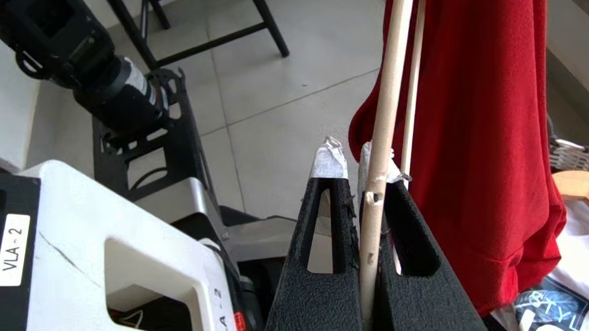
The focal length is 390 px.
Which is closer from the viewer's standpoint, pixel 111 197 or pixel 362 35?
pixel 111 197

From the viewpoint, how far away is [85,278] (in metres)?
0.235

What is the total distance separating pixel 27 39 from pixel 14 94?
1065 mm

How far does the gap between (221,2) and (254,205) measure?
891mm

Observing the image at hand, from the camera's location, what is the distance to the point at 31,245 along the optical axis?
0.209 m

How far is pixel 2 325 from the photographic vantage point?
181 mm

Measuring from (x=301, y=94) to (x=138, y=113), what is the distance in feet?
2.247

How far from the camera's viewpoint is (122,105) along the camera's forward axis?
0.524 meters

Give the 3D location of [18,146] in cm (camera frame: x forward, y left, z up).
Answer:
(122.8, 82.8, 5.7)

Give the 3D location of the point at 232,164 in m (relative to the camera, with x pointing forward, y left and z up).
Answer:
(1.109, 0.170, 0.004)

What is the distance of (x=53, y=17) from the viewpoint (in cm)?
43.0

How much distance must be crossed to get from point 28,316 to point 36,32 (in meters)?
0.335

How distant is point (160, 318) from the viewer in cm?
42.8

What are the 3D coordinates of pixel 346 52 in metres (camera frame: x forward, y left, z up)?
(1.208, -0.163, 0.353)

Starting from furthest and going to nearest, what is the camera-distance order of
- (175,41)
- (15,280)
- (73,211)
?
(175,41)
(73,211)
(15,280)

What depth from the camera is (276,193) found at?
1018 millimetres

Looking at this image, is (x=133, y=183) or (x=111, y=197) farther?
(x=133, y=183)

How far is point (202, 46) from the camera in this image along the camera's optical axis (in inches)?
47.69

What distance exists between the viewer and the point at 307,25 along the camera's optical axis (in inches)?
52.14

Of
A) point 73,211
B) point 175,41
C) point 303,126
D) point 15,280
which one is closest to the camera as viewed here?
point 15,280

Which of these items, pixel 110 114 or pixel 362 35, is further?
pixel 362 35

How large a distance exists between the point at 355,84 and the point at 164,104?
682 mm

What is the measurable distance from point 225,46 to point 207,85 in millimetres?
178
